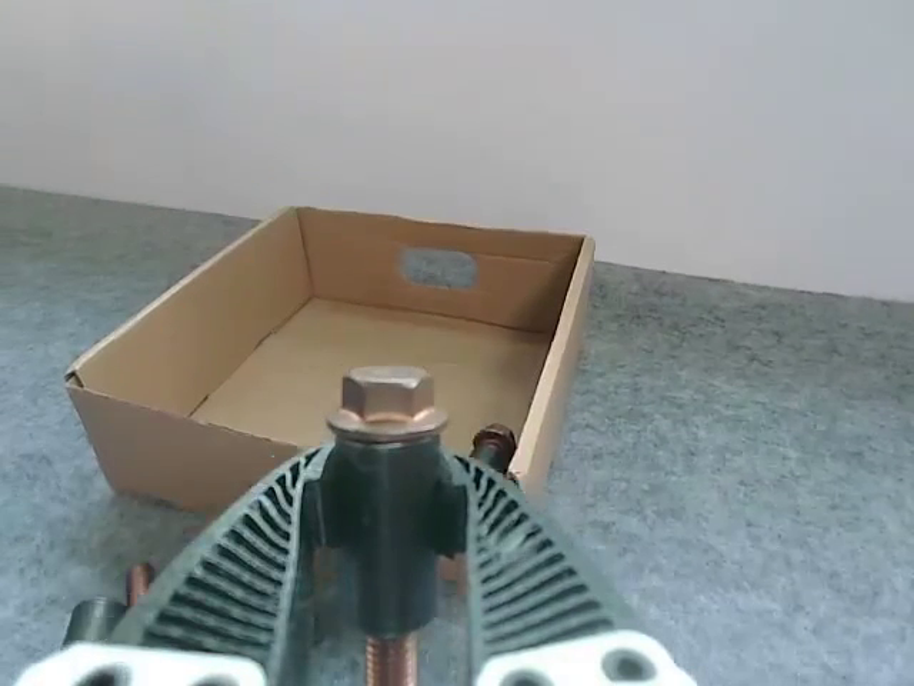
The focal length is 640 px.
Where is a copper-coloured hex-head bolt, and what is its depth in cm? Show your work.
Location: (389, 400)
Edge pixels: (387, 366), (387, 442)
Size in pixels = 442 - 366 = 76 px
True size ≈ 1.3 cm
Distance = focal length · true size / size in pixels = 640 · 1.3 / 76 = 10.9 cm
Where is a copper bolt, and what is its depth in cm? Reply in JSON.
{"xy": [389, 656], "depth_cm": 12.3}
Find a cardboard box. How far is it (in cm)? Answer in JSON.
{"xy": [217, 382], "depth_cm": 35.7}
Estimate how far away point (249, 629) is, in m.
0.082
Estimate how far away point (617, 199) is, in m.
0.465
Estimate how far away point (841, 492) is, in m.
0.285
